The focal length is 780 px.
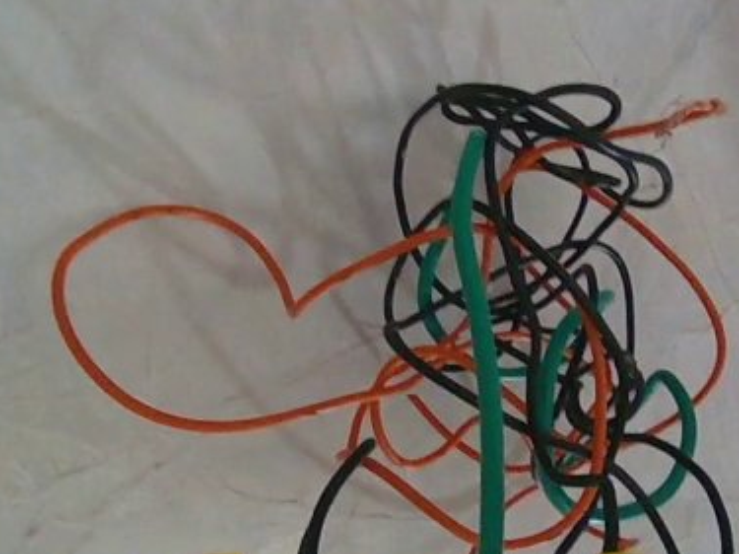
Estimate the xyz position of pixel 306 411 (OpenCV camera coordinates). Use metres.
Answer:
(-0.012, 0.027, 0.156)

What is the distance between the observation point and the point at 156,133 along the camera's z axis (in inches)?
5.39

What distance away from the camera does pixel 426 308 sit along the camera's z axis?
16.4 centimetres

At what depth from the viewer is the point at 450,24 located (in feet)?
0.557

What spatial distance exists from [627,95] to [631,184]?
24mm

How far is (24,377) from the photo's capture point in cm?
12.8

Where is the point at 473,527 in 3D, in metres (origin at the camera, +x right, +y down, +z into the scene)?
(0.025, 0.061, 0.185)

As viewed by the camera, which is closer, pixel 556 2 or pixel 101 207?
pixel 101 207

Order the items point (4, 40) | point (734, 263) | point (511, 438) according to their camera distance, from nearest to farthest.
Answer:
1. point (4, 40)
2. point (511, 438)
3. point (734, 263)

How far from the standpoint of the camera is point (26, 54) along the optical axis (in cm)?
12.5

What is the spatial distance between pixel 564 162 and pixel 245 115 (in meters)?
0.085

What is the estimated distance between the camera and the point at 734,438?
24.6 centimetres

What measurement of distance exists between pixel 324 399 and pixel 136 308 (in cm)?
4.3

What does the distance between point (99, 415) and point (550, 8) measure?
136 mm

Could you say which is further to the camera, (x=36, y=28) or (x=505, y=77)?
(x=505, y=77)

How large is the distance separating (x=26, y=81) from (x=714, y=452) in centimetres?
21.8

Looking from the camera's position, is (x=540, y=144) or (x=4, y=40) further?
(x=540, y=144)

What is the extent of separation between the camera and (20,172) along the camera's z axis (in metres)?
0.126

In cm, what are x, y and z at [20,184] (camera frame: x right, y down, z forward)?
(-5.5, -1.5, 12.6)

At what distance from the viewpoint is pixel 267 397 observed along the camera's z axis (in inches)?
6.00

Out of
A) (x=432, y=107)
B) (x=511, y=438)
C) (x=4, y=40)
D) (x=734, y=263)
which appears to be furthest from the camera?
(x=734, y=263)

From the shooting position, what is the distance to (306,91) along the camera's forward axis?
0.499 ft

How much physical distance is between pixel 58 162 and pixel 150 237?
1.9 centimetres
